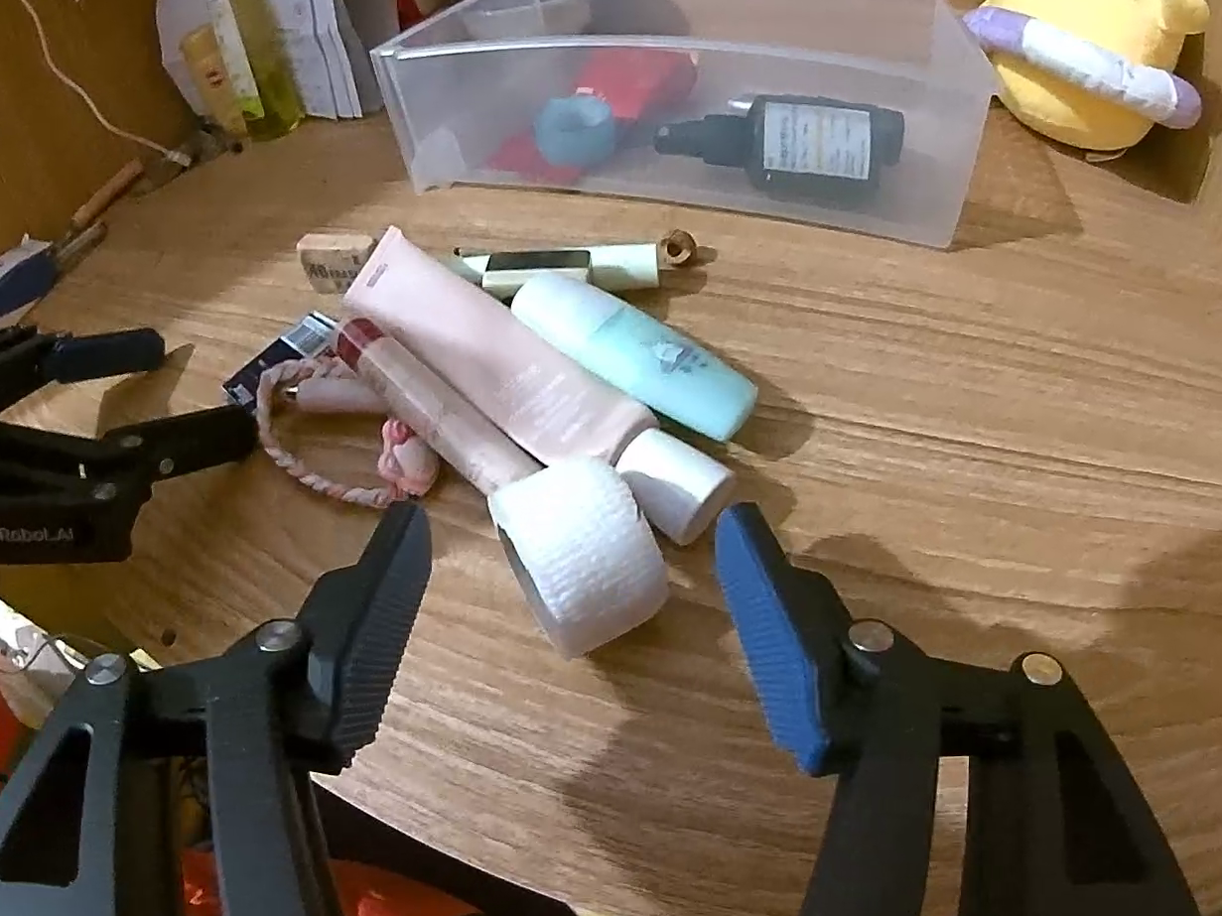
Prompt: Which way should the dark bottle at (819,144) be pushed to move it toward the nearest side edge of the photo, left or right?
Response: right

Prompt: To slide the pink tube toward the dark bottle at (819,144), which way do I push it, right or left, from the camera's view?
Response: right

Prompt: Towing the pink tube and the white tape roll away from the lens together, is the white tape roll the trailing one?
Response: yes

Prompt: Using a heat-style depth colormap where near is light and far is dark, would the dark bottle at (819,144) or the white tape roll be the lighter patch? Answer the white tape roll or the dark bottle at (819,144).
Response: the white tape roll

